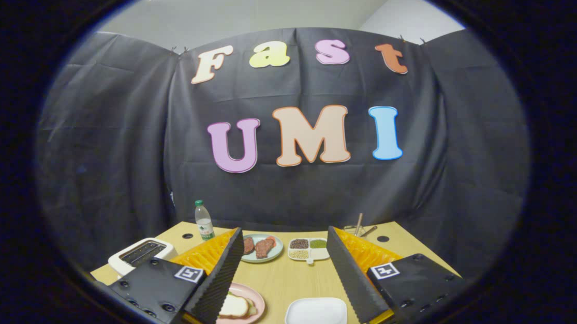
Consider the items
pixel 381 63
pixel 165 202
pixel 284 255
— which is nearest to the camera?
pixel 284 255

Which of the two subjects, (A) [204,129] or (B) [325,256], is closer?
(B) [325,256]

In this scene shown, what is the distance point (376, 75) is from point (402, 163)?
1.892ft

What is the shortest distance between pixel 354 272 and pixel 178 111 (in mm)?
1204

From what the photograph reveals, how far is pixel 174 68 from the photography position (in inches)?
35.41

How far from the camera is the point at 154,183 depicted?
76.9 cm

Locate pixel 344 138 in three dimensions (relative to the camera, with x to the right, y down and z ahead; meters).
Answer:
(0.274, -0.131, 0.788)

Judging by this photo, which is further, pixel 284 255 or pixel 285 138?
pixel 285 138

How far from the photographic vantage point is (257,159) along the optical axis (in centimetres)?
84.4

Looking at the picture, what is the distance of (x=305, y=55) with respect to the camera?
79.0 cm

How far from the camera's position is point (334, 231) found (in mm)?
127

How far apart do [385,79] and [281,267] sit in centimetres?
113.3

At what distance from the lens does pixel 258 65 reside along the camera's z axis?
831 millimetres

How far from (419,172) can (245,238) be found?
0.944 m

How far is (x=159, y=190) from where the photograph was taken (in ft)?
2.603

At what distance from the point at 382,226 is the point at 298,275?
21.67 inches

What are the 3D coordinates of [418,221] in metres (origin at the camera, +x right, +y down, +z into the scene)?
(0.768, 0.399, 0.721)

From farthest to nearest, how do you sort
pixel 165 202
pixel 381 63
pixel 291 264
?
1. pixel 165 202
2. pixel 381 63
3. pixel 291 264

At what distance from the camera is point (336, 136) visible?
31.18 inches

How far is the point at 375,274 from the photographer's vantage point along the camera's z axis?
0.058 metres

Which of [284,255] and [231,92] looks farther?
[231,92]

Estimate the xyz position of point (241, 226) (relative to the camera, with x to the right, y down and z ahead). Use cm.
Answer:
(-26.7, 41.5, 87.1)

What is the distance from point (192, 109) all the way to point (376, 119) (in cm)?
106.2
